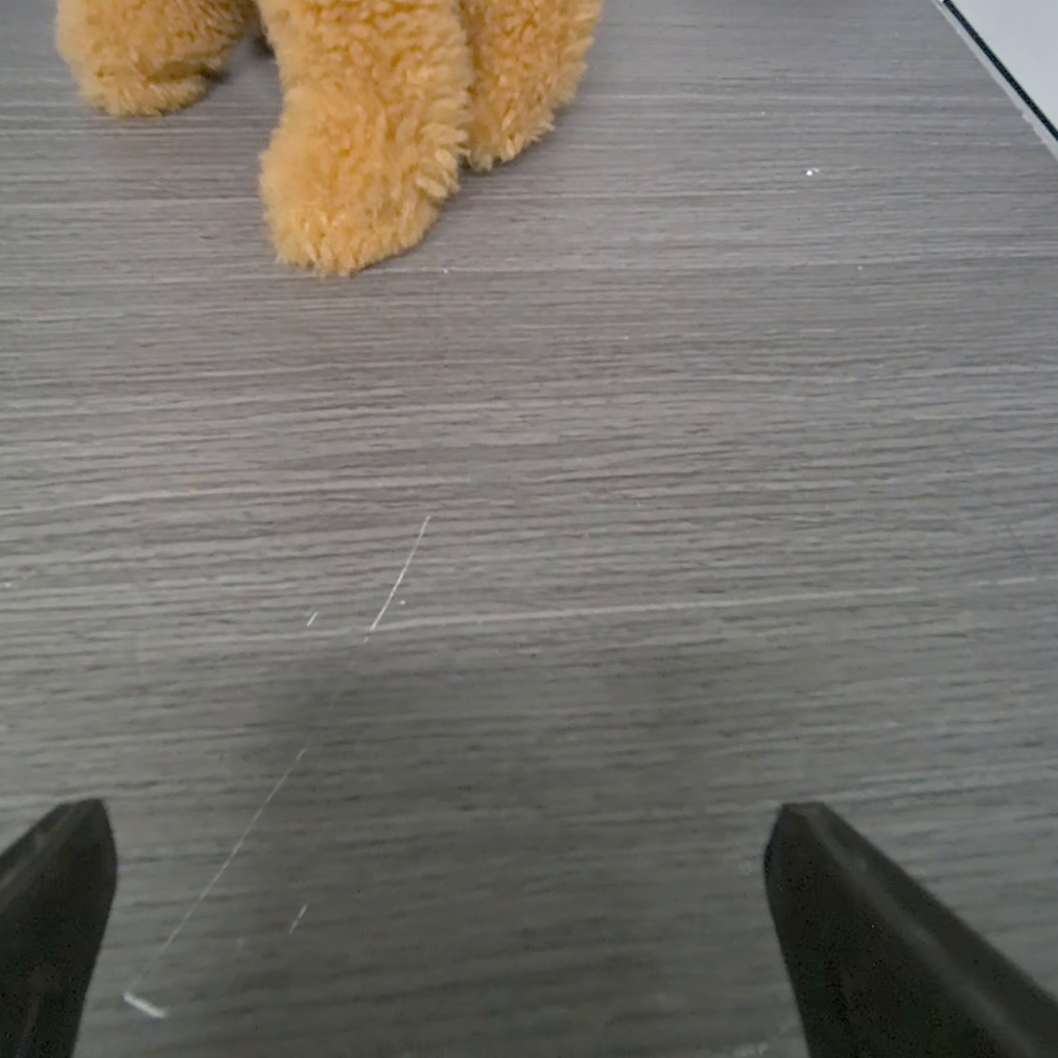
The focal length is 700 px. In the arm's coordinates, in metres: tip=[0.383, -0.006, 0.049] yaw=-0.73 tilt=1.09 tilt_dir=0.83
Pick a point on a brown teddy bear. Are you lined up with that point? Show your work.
Brown teddy bear: at (389, 22)
Where the gripper would land if lowered straight down: (460, 870)
Error right in the picture ≈ -0.021 m
Error up in the picture ≈ 0.166 m
Picture right, in the arm's axes = (cos(yaw), sin(yaw)) = (cos(-0.73), sin(-0.73)) = (0.745, -0.667)
Picture up, in the arm's axes = (-sin(yaw), cos(yaw)) = (0.667, 0.745)
Move = error right * picture right + error up * picture up = -0.021 * (0.745, -0.667) + 0.166 * (0.667, 0.745) = (0.095, 0.138) m
Goal = tip + move = (0.383, -0.006) + (0.095, 0.138) = (0.478, 0.132) m
Length of the move = sqrt(0.095^2 + 0.138^2) = 0.168 m
Lined up (within 0.02 m)? 0.168 >= 0.02, so no
